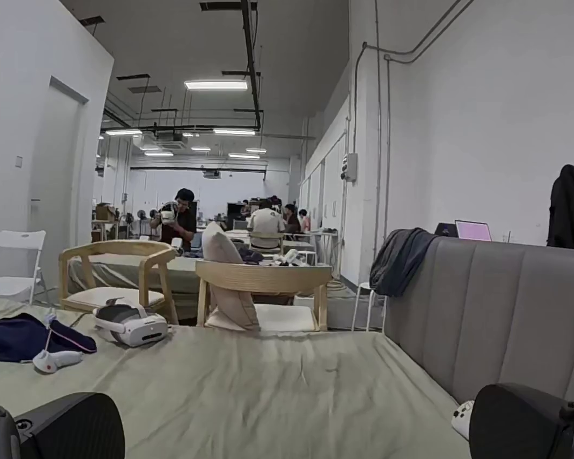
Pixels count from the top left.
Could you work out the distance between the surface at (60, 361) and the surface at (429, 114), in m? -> ~3.83 meters
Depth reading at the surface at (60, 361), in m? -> Close to 0.59 meters.
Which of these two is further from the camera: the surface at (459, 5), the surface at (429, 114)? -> The surface at (429, 114), by depth.
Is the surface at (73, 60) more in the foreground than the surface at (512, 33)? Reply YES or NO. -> NO
